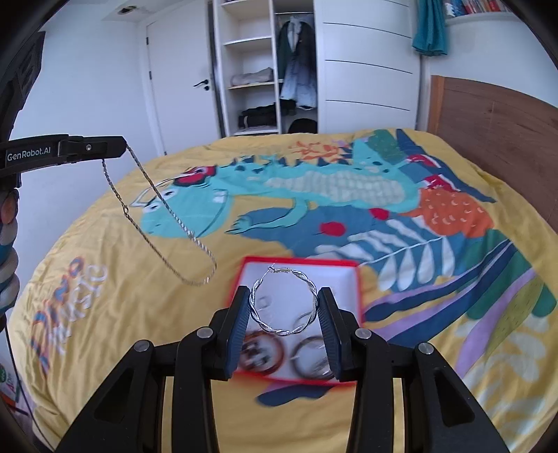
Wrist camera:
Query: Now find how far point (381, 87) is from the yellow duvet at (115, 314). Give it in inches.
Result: 68.7 inches
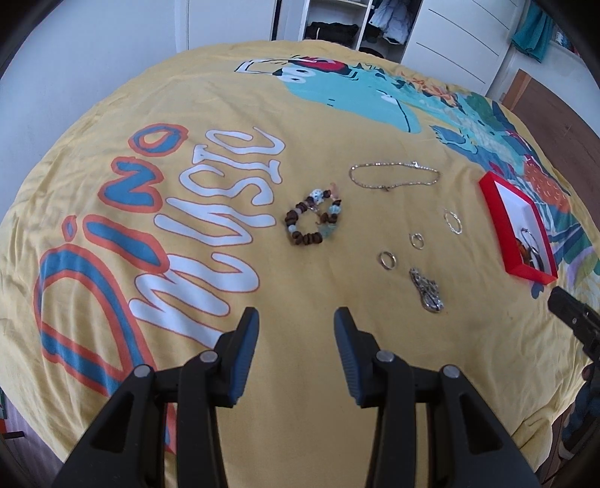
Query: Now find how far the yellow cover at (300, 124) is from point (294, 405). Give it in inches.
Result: 14.3 inches
